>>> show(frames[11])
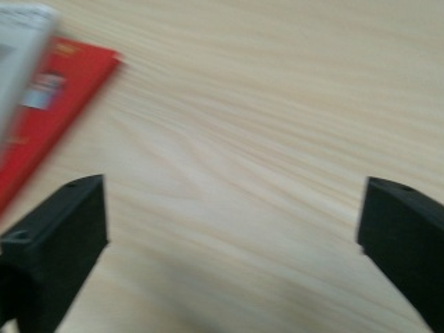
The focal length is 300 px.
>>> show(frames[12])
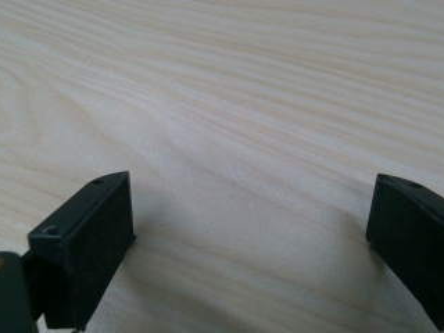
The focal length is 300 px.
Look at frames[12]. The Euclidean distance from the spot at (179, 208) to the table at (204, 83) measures two inches.
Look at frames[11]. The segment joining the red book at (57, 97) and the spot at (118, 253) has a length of four inches.
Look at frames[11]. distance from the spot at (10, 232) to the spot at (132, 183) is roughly three inches
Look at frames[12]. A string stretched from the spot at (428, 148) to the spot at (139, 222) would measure four inches.
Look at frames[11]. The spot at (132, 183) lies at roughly six inches from the camera.
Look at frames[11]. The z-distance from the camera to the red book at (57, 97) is six inches.
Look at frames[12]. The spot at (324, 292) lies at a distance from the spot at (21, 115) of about five inches.
